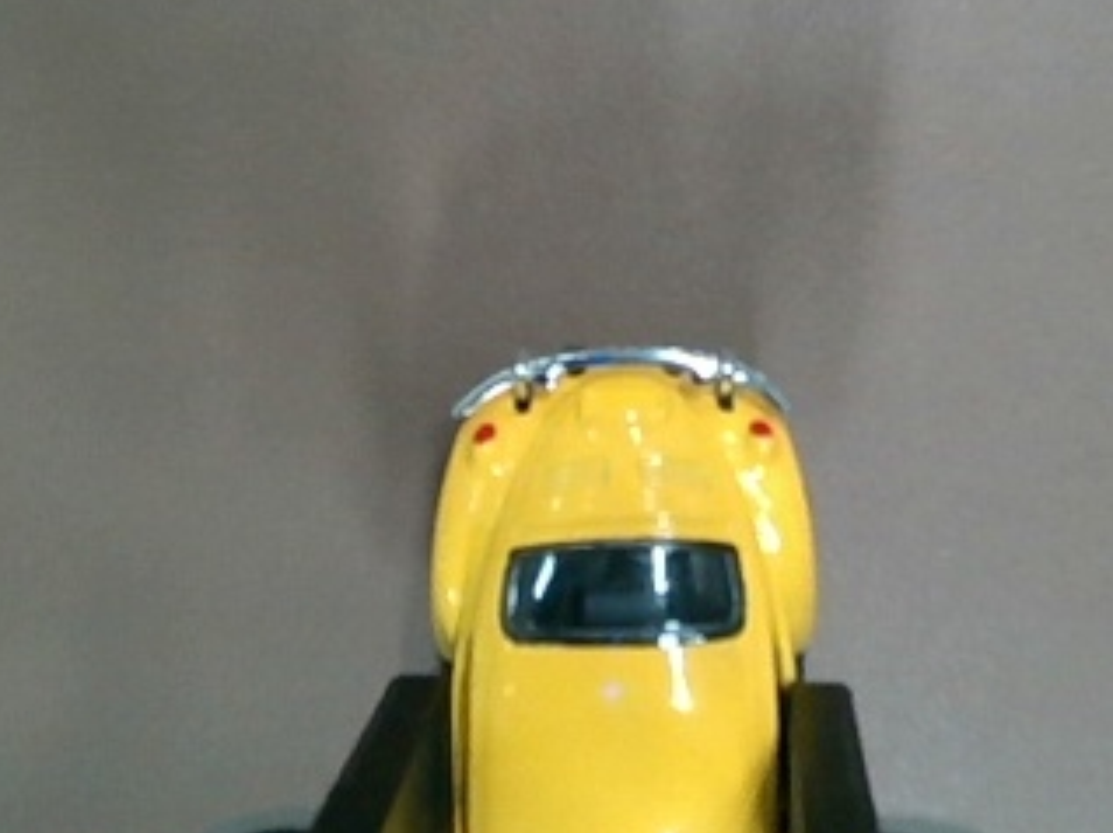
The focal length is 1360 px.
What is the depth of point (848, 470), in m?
0.202
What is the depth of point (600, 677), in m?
0.145
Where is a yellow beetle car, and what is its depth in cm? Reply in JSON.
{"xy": [624, 540], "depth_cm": 14.9}
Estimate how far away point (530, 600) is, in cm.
14.7
